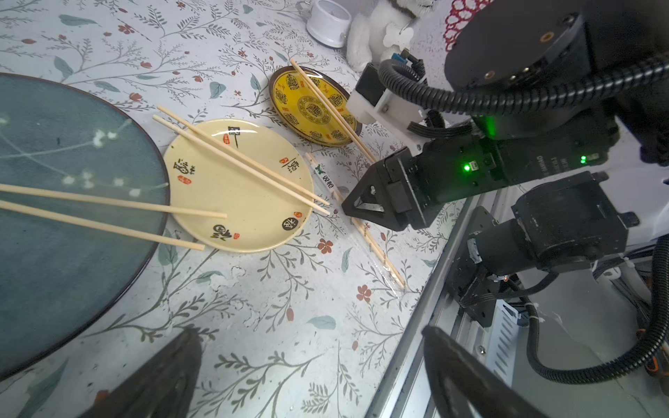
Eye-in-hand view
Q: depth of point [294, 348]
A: About 20 cm
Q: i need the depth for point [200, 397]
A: About 16 cm
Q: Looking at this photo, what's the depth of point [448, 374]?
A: About 8 cm
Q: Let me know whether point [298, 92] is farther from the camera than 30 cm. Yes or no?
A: Yes
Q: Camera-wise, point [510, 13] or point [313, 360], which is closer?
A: Point [510, 13]
